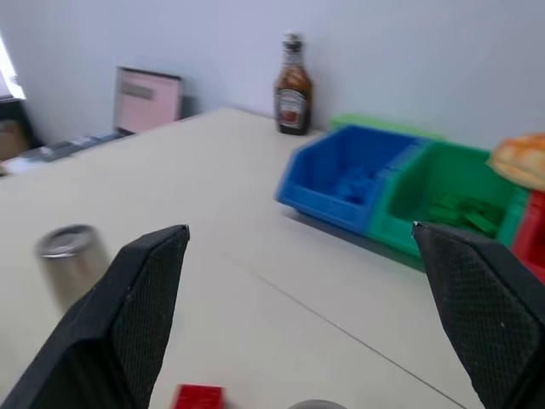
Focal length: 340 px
Next: pixel (163, 346) or pixel (138, 96), which is closer to the camera?
Between pixel (163, 346) and pixel (138, 96), the one closer to the camera is pixel (163, 346).

How far is pixel (312, 67) from me, looking through this camera (cm)?
In camera coordinates, pixel (312, 67) has a depth of 68 cm.

Need depth of pixel (418, 378) from the camera. (Unit: cm)
As far as I can tell, pixel (418, 378) is 25 cm from the camera.

How far is pixel (88, 234) from me, looking through this camera (cm)?
The estimated depth of pixel (88, 234) from the camera is 28 cm.

Could you figure out which of pixel (199, 95) and pixel (297, 314) is farther away?
Comparing pixel (297, 314) and pixel (199, 95), the more distant object is pixel (199, 95).

